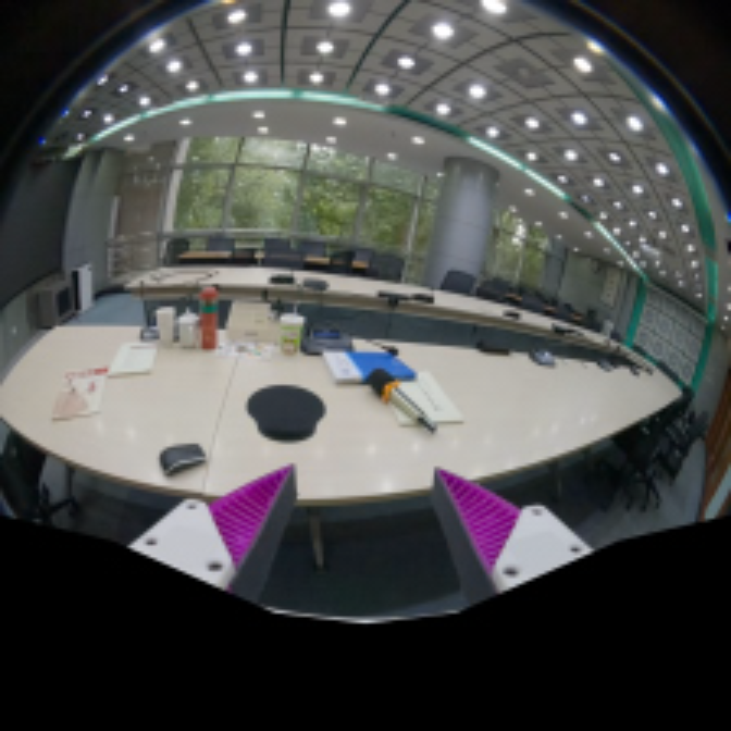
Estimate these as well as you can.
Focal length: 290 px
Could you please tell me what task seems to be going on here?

Possibly picking up or tidying tabletop items

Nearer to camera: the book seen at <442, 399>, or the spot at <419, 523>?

The book seen at <442, 399>.

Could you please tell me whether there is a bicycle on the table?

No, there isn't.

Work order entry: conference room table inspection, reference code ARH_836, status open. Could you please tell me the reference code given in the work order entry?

ARH_836

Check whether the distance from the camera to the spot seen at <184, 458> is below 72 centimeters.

Yes.

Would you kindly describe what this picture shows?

A fisheye view of a large meeting room shows a two-fingered gripper facing a pale table with a round black object, papers, a bottle and other items on it, with windows and a column behind.

